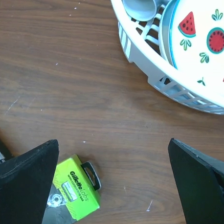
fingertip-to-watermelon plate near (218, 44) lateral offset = 0.174 m right
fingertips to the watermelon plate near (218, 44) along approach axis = 0.219 m
